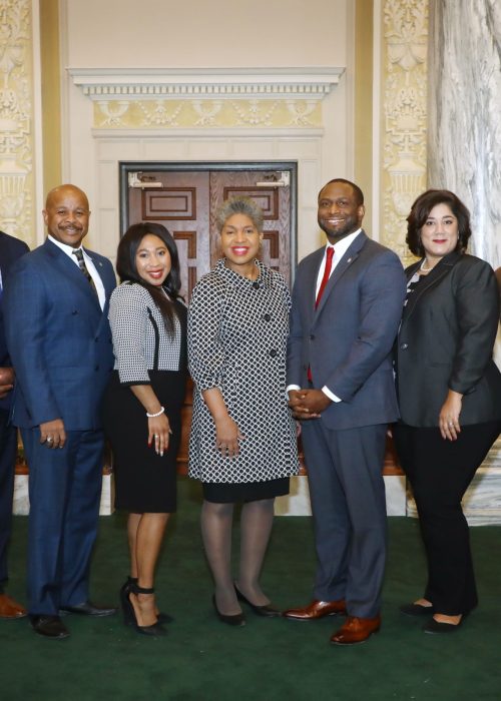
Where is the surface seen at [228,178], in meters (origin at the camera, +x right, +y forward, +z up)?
(-0.19, 7.58, 1.50)

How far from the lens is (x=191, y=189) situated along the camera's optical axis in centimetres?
761

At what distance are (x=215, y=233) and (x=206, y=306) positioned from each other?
14.6ft

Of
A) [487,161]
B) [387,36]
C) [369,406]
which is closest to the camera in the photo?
[369,406]

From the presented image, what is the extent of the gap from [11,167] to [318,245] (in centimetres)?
267

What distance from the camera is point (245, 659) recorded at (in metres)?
3.07

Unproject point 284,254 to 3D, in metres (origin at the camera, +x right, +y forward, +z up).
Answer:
(0.29, 7.56, 0.83)

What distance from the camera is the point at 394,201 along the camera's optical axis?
7238 mm

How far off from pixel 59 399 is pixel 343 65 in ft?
16.3

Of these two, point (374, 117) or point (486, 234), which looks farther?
point (374, 117)

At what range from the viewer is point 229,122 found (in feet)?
24.2

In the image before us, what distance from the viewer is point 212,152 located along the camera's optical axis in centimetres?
741

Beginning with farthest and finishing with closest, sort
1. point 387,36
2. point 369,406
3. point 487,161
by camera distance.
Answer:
point 387,36 > point 487,161 > point 369,406

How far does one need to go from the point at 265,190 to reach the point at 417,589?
4.47m

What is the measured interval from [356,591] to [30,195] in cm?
516

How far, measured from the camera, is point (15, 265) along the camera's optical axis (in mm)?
3297

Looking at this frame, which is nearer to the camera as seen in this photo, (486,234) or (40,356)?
(40,356)

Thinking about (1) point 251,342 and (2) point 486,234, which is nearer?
(1) point 251,342

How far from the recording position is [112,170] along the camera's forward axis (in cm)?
740

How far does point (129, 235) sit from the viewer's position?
3311mm

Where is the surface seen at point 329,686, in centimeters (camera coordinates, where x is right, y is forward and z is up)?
(26, 286, -111)

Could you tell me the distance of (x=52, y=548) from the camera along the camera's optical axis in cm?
334

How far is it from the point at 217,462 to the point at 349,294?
0.79 meters
